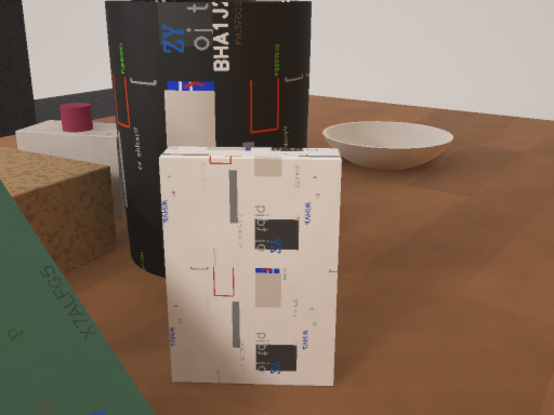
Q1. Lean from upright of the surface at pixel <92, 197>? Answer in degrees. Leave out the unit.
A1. 0

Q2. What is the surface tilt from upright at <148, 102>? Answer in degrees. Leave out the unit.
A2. 1

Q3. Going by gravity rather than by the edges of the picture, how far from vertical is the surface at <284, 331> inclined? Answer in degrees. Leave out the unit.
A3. 0

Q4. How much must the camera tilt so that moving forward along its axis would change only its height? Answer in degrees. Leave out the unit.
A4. 71

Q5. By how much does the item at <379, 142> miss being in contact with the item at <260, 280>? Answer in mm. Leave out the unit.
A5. 298

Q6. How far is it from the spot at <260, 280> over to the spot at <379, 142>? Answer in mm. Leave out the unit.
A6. 424

